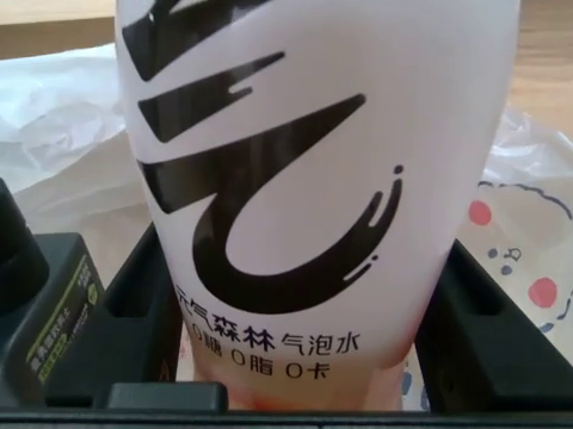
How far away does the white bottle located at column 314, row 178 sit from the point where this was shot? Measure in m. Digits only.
0.059
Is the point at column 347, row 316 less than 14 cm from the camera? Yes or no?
Yes
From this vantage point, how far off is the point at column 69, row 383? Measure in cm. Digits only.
6.5
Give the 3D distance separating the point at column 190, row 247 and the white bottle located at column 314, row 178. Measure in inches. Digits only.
1.1
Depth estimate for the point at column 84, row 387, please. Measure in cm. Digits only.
6.5
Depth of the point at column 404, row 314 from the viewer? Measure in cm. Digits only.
8.1
